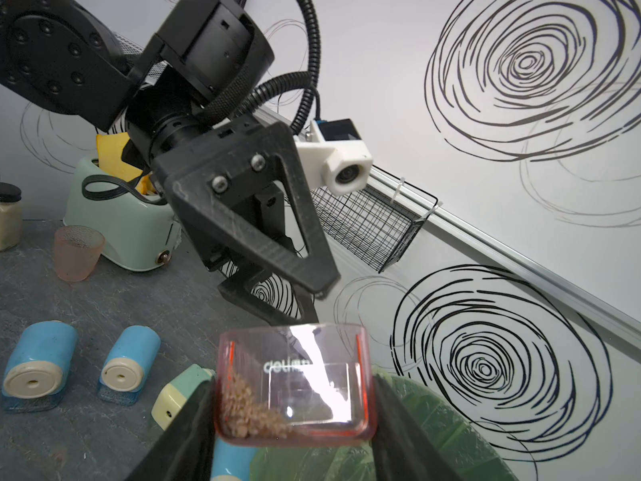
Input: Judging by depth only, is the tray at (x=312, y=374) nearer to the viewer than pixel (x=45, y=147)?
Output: Yep.
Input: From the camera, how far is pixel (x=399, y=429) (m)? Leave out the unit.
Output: 0.074
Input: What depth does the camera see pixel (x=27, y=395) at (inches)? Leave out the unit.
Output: 10.6
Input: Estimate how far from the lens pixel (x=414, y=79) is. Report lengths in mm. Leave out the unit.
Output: 541
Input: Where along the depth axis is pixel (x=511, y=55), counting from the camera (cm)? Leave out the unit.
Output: 47.9
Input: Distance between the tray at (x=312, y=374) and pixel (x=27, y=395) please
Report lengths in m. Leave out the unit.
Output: 0.396
